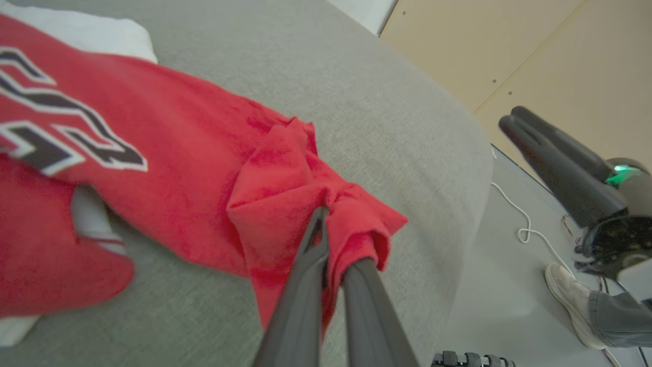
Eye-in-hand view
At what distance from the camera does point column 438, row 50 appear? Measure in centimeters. 100.3 cm
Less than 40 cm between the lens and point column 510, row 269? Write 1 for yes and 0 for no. 0
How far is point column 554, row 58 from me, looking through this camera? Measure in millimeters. 840 mm
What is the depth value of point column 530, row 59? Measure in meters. 0.876 m
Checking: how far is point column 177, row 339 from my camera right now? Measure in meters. 0.121 m
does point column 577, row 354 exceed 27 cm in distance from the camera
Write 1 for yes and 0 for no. 1
